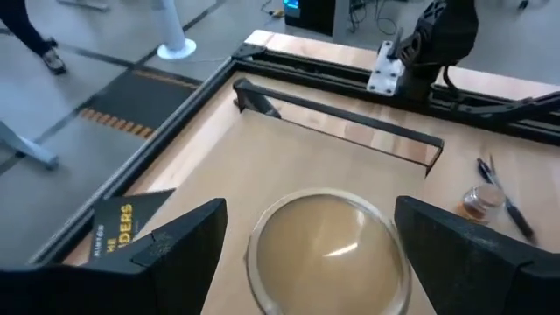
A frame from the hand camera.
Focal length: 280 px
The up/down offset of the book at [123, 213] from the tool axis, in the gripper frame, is 0.14 m down.
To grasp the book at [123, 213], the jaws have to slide left.
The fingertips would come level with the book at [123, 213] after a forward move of 0.23 m.
